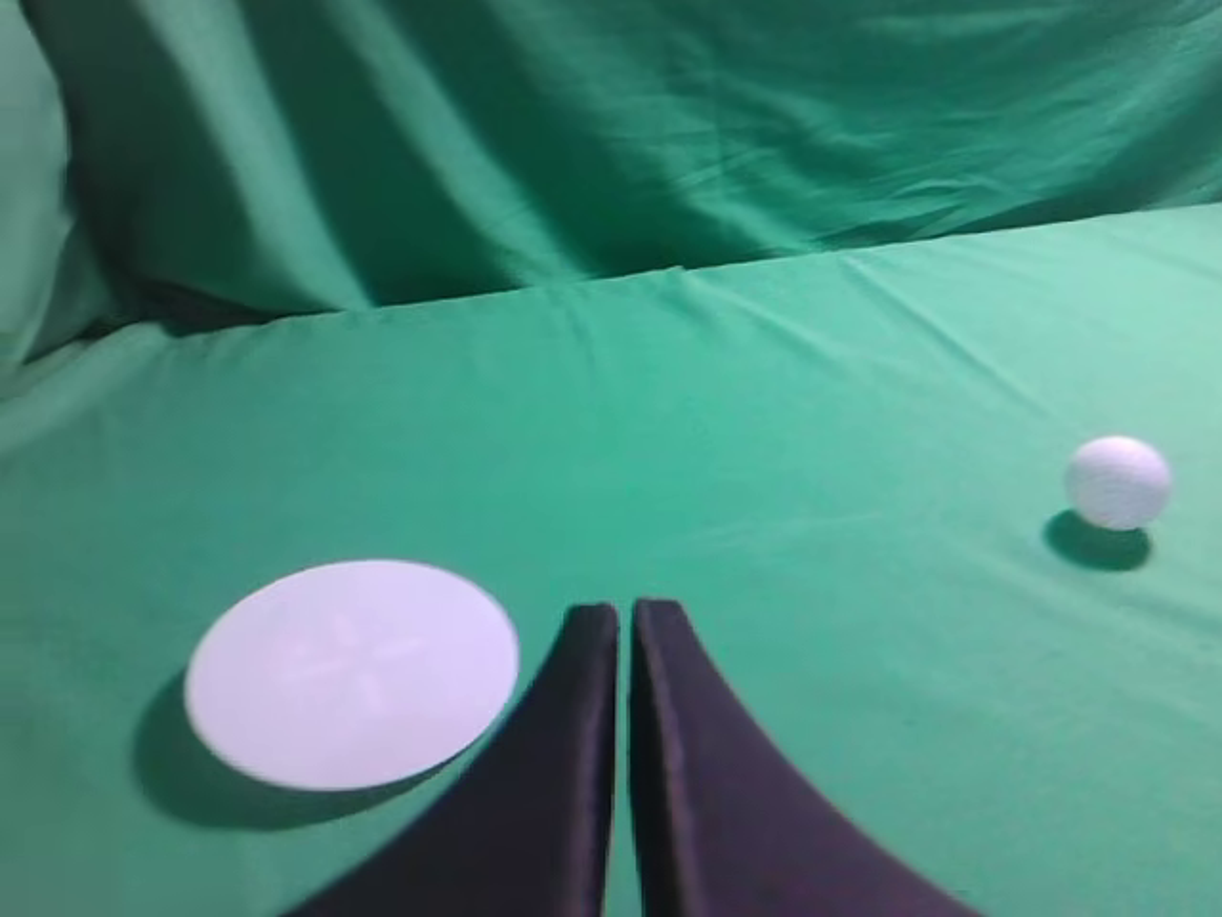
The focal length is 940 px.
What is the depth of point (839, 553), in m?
0.41
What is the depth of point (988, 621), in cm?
36.8
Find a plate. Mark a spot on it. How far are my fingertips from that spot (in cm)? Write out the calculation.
Where the fingertips would meet: pixel (628, 673), depth: about 12.0 cm
Plate: pixel (354, 669), depth: about 35.4 cm
Forward = object depth - fingertip depth = 35.4 - 12.0 = 23.4 cm
Right of the fingertips: about -9.9 cm
Down from the fingertips: about 6.0 cm
Total distance = sqrt(forward^2 + right^2 + down^2) = sqrt(23.4^2 + (-9.9)^2 + 6.0^2) = 26.1 cm
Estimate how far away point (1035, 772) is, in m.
0.30
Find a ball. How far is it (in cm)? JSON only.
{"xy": [1117, 480], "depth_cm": 39.5}
